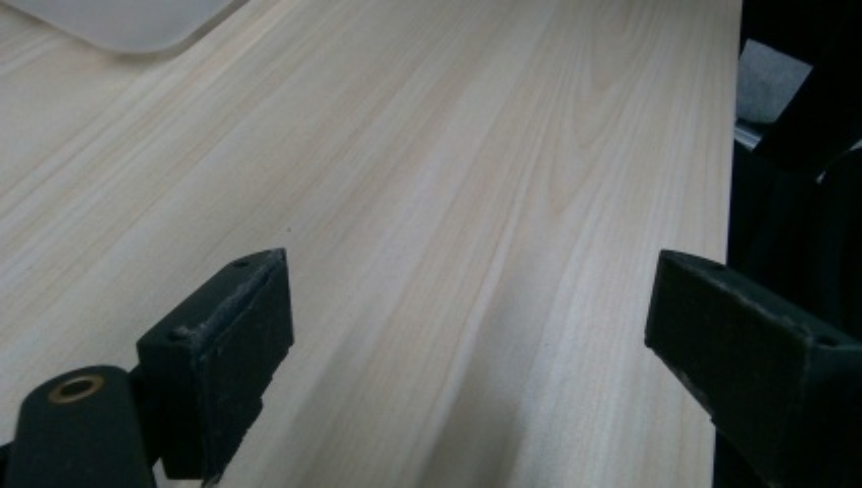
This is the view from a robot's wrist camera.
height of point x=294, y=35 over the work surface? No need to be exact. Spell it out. zero centimetres
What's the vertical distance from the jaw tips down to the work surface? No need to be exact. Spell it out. three centimetres
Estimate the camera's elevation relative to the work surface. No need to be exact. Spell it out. thirteen centimetres
